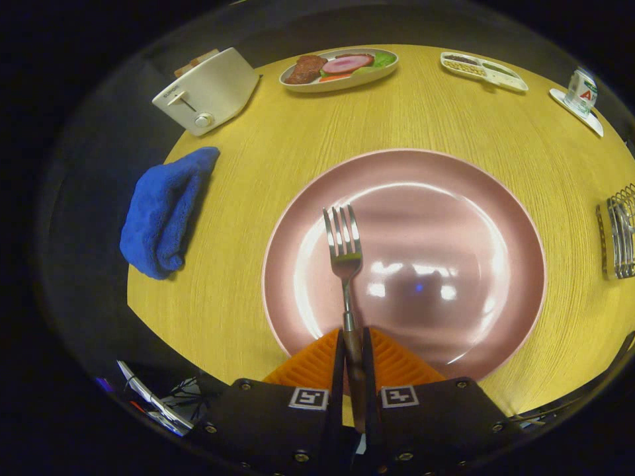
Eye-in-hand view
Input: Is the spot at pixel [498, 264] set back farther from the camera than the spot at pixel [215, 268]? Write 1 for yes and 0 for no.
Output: 0
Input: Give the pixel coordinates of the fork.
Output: [344, 248]
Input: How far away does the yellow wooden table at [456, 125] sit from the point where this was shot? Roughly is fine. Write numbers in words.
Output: Fifteen centimetres.
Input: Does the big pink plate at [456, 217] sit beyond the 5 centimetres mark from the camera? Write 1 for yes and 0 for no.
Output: 1
